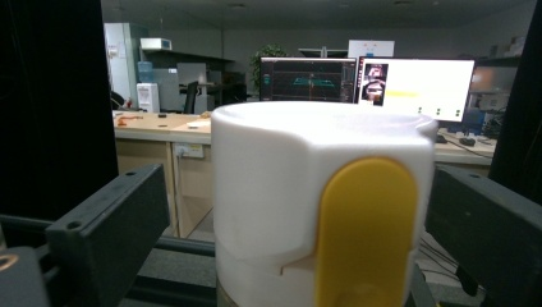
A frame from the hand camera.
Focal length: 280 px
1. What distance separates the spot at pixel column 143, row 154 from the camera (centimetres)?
approx. 156.4 centimetres
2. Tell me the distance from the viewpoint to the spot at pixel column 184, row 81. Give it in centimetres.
approx. 495.4 centimetres
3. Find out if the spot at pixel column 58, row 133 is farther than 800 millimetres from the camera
yes
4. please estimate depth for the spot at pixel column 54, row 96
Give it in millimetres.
approx. 1136 millimetres
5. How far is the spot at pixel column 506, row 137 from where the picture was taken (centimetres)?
approx. 103.3 centimetres
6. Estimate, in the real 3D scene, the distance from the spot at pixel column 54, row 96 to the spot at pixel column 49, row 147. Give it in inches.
approx. 8.4 inches
